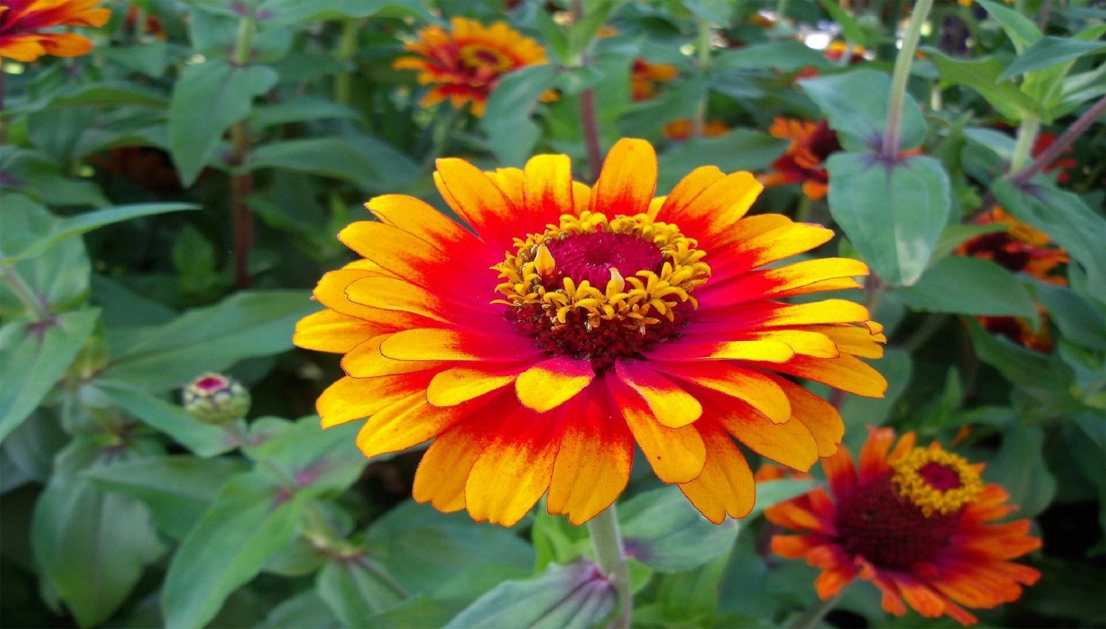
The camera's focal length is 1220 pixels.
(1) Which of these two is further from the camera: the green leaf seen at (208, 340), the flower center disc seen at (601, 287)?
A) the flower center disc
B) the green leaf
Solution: B
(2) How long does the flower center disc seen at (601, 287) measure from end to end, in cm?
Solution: 2.5 centimetres
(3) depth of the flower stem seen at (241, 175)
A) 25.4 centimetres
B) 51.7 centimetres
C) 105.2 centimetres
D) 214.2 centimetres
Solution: A
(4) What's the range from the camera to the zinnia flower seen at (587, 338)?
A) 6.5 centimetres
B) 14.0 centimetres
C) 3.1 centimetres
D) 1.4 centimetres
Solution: B
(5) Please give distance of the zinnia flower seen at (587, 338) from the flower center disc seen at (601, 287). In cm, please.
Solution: 0.6 centimetres
